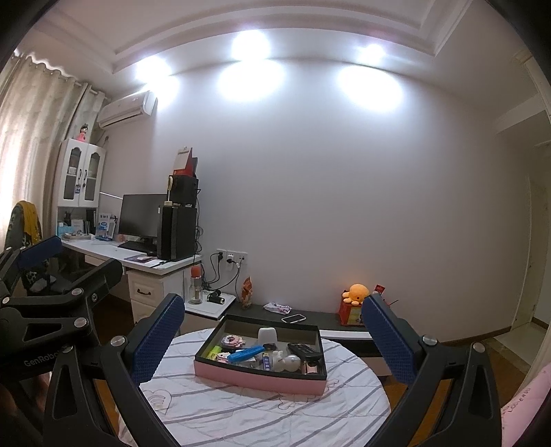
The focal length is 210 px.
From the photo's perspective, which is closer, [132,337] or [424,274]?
[132,337]

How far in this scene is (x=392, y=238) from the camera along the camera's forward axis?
4.620 feet

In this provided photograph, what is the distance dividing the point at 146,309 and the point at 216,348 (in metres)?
0.934

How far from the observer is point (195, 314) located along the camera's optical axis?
1236 mm

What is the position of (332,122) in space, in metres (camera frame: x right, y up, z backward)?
(0.469, 0.872, -1.423)

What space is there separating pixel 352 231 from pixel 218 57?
1.985 meters

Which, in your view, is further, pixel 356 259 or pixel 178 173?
pixel 356 259

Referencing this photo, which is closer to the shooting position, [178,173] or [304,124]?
[178,173]

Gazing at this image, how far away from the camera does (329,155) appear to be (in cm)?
144.3

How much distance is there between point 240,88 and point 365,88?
1084mm

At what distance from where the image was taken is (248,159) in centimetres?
152.6

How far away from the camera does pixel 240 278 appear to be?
5.184ft

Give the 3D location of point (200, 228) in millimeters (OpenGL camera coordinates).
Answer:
(-554, 54, -1608)

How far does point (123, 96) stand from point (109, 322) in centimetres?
258.7

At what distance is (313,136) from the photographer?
4.761 ft

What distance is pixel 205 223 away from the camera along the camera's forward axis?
1600 millimetres

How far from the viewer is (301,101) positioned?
1.445m
